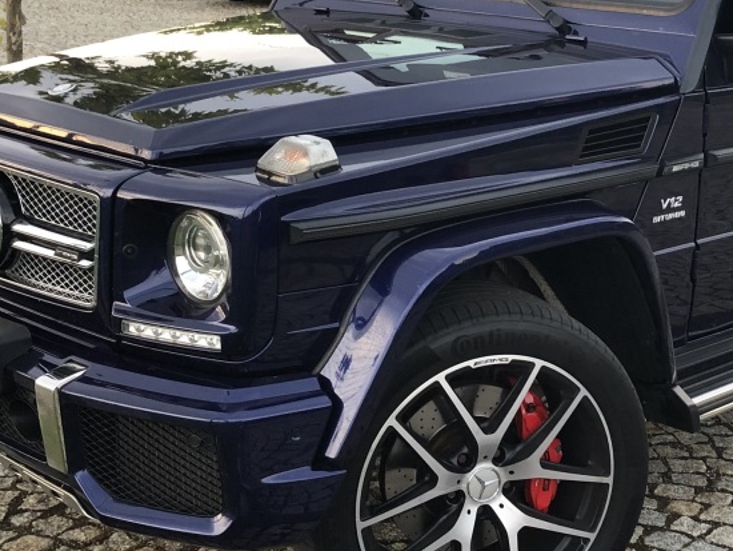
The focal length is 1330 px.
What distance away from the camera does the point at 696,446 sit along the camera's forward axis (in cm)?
464

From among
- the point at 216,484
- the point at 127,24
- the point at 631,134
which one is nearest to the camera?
the point at 216,484

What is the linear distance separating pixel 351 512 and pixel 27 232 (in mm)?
1000

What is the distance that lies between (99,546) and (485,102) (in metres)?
1.78

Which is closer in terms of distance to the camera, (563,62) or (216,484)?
(216,484)

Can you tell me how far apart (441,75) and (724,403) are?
1.24 m

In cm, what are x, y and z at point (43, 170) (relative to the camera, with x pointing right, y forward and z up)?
(-73, 312, 24)

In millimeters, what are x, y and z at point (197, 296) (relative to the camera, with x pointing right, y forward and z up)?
(-354, 2893, -43)

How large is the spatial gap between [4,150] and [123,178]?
49 cm

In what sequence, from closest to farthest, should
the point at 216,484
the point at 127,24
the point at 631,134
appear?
the point at 216,484 < the point at 631,134 < the point at 127,24

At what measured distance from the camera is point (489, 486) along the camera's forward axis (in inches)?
128

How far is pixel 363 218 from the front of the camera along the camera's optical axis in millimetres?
2907

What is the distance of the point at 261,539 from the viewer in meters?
2.89

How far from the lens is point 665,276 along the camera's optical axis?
3.64 metres

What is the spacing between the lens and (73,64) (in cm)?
377

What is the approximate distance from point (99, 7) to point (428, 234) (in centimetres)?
1838

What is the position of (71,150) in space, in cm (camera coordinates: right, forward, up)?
(-68, 317, 29)

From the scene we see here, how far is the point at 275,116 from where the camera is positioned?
10.1 ft

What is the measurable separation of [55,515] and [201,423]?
1574 mm

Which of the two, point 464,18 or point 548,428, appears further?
point 464,18

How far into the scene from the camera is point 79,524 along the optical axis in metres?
4.14

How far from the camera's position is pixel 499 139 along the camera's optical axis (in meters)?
3.17

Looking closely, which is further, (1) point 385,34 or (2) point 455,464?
(1) point 385,34
